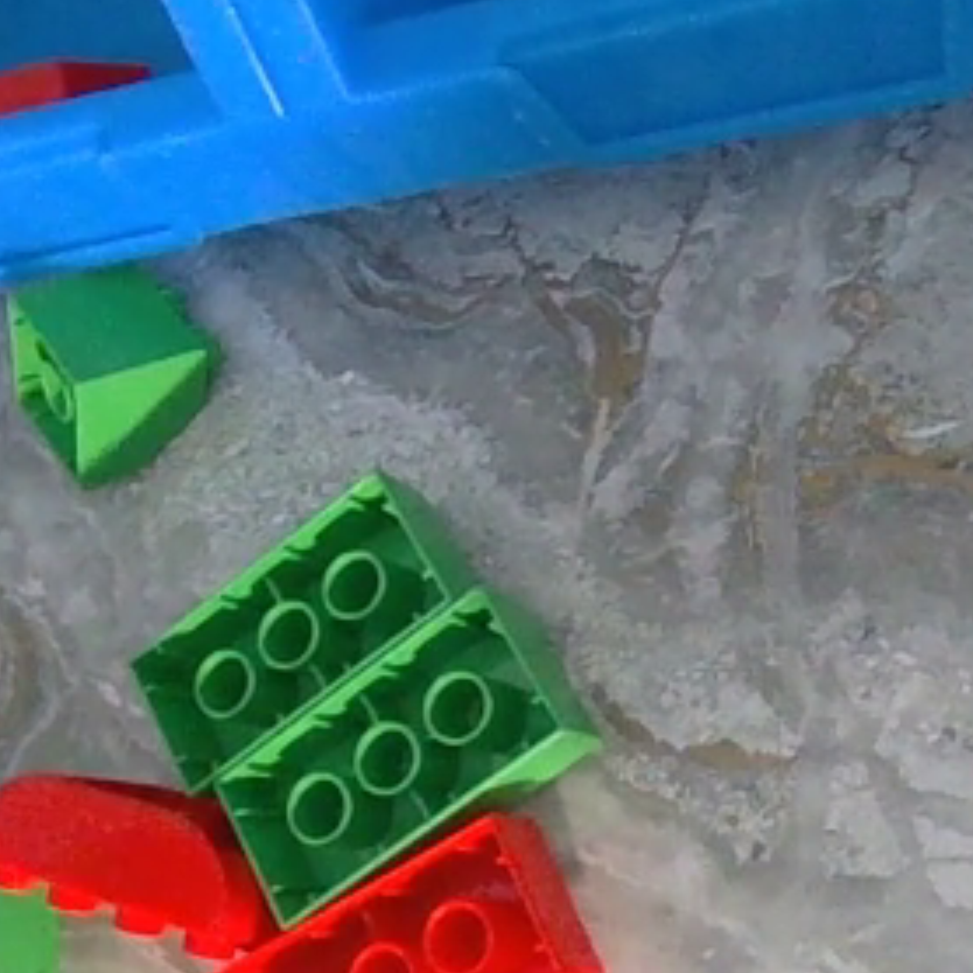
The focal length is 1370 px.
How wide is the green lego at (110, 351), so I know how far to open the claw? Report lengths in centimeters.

4.3 cm

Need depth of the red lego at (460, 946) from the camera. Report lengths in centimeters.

23.4 cm

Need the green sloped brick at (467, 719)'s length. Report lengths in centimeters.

6.6 cm

